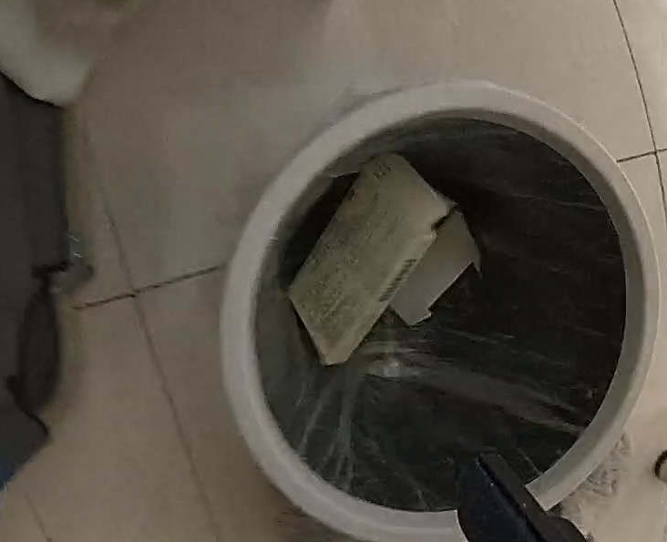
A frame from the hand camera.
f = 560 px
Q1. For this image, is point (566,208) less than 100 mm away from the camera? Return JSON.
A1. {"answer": false}

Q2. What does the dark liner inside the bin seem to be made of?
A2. Thin plastic

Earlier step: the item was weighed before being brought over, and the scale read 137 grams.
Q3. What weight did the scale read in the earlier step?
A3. The scale read 137 grams.

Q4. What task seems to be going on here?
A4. Throwing away trash

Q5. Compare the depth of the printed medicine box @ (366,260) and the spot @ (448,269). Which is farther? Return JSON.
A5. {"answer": "spot @ (448,269)"}

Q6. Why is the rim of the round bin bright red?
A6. The rim of the bin isn't red; it is a whitish grey.

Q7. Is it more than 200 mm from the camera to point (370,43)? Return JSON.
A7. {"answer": true}

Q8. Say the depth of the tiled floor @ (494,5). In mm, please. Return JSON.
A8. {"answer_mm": 508}

